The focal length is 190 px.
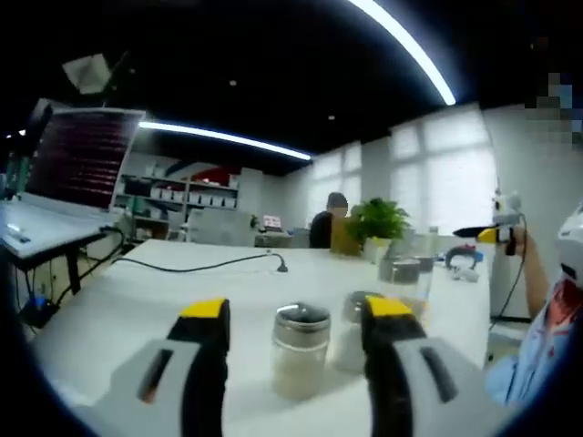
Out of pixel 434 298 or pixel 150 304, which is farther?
pixel 434 298

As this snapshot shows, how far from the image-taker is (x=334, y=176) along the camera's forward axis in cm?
396.0

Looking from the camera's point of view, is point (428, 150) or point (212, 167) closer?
point (428, 150)

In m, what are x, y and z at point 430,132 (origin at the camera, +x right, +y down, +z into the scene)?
(1.966, -1.230, 2.089)

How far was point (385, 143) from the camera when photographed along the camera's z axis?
283.2 centimetres

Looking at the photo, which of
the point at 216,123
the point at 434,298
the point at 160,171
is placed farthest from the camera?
the point at 160,171

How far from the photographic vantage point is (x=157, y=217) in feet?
13.192

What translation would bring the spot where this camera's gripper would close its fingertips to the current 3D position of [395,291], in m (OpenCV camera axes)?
(0.121, 0.040, 0.067)

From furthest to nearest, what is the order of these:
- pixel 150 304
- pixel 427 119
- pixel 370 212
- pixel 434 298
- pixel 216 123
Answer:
pixel 216 123 > pixel 427 119 > pixel 370 212 > pixel 434 298 > pixel 150 304

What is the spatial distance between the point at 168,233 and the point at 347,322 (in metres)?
3.488

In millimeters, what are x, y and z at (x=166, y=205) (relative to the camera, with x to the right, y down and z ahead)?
(-3473, -287, 4202)

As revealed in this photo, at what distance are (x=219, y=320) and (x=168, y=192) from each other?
531.3 centimetres

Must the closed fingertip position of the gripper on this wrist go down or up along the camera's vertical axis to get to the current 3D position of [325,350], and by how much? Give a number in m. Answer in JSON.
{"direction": "down", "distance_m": 0.055}

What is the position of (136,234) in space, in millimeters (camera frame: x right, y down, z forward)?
(-4114, 471, 3570)

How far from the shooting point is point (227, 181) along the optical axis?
16.713ft

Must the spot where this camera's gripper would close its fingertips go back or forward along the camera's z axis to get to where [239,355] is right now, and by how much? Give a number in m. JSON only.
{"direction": "forward", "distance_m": 0.046}

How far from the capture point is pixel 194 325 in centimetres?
7.0

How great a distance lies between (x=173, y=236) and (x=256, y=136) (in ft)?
8.800

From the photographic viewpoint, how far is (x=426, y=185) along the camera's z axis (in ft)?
7.149

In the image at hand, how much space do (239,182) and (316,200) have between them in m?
2.293

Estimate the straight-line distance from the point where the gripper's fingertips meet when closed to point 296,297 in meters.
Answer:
0.309

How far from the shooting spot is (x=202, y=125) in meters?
3.262

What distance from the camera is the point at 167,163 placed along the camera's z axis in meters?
4.222

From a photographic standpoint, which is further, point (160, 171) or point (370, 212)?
point (160, 171)

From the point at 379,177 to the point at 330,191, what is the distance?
130.1 centimetres

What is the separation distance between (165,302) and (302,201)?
15.635 feet

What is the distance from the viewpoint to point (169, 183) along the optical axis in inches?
165.61
